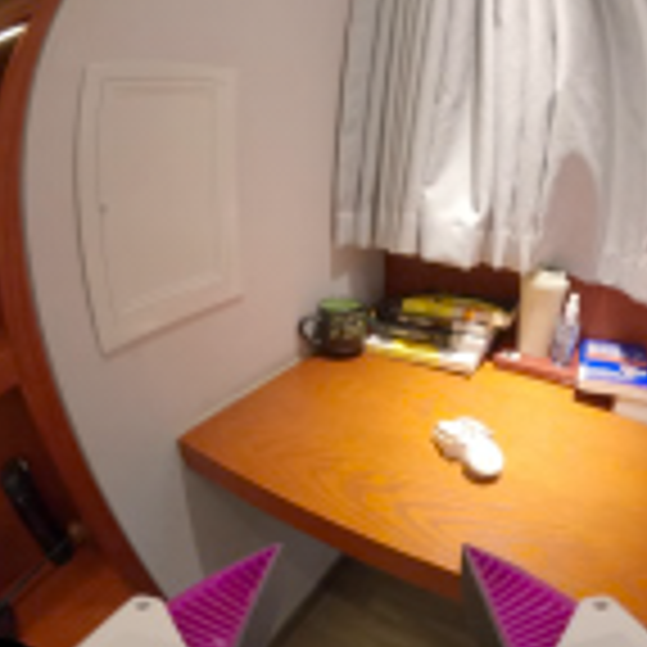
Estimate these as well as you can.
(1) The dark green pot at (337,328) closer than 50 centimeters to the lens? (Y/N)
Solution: N
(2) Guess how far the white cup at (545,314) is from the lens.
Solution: about 62.4 centimeters
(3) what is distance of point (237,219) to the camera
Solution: about 56.0 centimeters
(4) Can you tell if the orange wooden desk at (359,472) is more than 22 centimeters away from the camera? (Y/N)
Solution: Y
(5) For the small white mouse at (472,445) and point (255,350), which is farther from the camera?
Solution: point (255,350)
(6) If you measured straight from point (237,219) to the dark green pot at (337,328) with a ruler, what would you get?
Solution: about 26.4 centimeters
